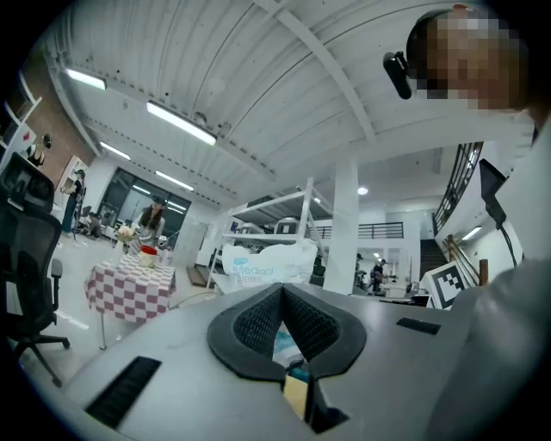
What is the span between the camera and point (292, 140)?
1827 mm

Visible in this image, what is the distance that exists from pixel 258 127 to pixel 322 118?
92.6cm

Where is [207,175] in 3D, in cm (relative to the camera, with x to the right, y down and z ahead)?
(-203.4, -125.7, 328.4)

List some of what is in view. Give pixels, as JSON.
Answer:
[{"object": "packet", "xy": [263, 262]}]

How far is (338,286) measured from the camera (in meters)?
1.076

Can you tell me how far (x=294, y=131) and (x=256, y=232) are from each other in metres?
1.641

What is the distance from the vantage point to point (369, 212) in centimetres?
617.2

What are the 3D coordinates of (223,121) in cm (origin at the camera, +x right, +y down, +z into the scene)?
(-87.9, -152.9, 163.4)

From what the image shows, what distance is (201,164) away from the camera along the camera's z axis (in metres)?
2.814

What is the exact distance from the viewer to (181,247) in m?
3.915

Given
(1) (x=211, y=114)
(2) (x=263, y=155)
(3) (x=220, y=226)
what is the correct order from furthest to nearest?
1. (3) (x=220, y=226)
2. (2) (x=263, y=155)
3. (1) (x=211, y=114)

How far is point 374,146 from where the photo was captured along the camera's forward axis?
4.291 ft

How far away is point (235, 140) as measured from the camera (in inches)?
79.37

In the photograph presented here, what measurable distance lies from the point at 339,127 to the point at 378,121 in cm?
50.4

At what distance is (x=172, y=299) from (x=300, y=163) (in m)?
3.413

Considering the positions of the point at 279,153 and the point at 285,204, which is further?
the point at 279,153

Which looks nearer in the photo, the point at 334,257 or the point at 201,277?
the point at 334,257

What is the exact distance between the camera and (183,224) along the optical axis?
406.4 centimetres
